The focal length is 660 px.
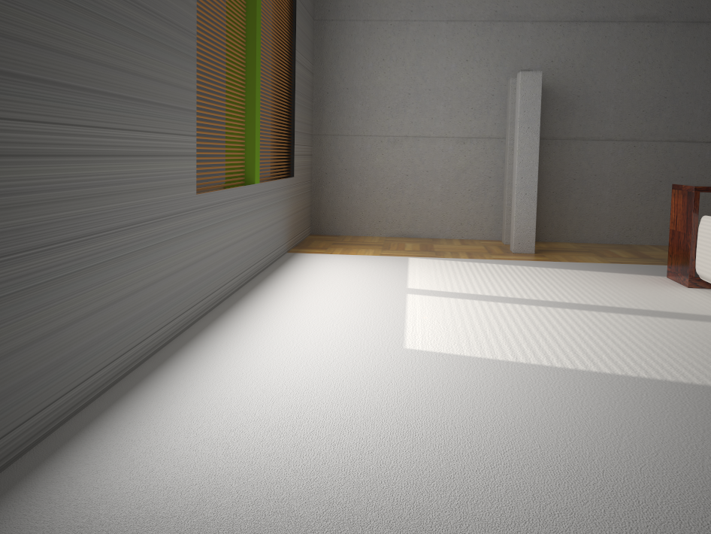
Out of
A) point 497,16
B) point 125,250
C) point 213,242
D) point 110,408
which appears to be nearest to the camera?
point 110,408

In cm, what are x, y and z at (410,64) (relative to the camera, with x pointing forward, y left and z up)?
(690, -59, 215)

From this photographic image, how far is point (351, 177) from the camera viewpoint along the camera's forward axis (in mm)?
7157

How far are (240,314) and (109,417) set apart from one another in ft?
4.80

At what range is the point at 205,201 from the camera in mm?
3536

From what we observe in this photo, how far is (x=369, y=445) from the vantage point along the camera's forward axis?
6.86 feet

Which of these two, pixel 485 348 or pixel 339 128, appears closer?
pixel 485 348

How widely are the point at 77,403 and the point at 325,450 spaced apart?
88 cm

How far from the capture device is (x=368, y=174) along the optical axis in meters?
7.14

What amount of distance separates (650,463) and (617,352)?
1.18 m

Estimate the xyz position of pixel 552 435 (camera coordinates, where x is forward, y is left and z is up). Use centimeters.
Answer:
(219, -63, -54)

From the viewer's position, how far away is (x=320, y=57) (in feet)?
22.9

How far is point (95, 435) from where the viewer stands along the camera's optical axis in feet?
6.98

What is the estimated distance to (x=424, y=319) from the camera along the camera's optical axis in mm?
3659

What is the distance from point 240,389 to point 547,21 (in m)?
5.69

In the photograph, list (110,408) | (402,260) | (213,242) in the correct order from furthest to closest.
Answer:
(402,260)
(213,242)
(110,408)

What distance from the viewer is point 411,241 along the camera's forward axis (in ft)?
22.7

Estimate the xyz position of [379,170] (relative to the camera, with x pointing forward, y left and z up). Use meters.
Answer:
(7.12, -0.26, 1.04)

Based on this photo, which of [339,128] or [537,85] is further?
[339,128]

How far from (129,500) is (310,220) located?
18.4 feet

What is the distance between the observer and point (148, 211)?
278 centimetres

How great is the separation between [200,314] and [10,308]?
170cm

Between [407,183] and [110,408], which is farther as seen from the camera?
[407,183]
